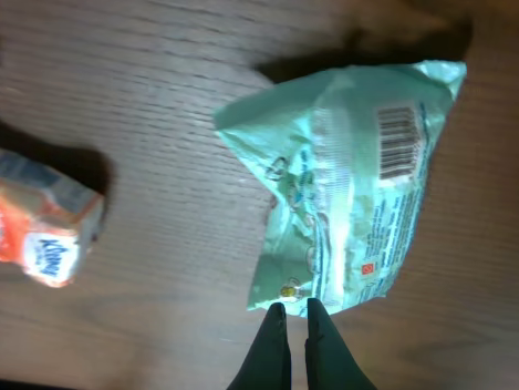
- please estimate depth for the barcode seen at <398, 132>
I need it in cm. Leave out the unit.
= 11.3
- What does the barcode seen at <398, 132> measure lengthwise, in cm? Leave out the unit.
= 2.2
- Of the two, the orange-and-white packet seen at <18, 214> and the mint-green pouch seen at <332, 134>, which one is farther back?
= orange-and-white packet
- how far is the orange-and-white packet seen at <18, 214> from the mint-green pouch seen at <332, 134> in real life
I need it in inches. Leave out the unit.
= 5.3
